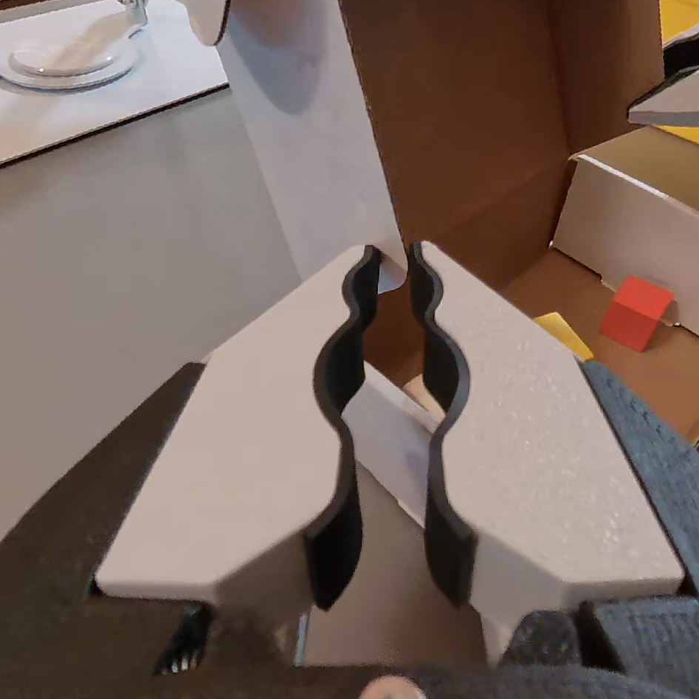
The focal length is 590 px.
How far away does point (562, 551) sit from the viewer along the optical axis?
6.7 centimetres

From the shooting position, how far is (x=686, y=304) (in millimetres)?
246

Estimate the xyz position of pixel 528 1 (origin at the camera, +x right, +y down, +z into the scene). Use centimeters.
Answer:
(6.7, -13.0, 20.7)

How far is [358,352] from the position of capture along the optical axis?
0.105 meters

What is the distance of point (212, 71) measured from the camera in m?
0.396

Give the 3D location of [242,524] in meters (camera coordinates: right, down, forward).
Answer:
(-0.012, 0.020, 0.073)

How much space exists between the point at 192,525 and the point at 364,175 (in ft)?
0.294

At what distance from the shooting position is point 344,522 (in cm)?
7.5

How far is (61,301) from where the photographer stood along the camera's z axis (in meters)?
0.265

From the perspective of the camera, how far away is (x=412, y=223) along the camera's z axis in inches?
7.95

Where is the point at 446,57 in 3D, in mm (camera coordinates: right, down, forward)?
(34, -100, 194)

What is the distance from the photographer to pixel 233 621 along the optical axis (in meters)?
0.063

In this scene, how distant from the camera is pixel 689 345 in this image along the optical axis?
248 millimetres
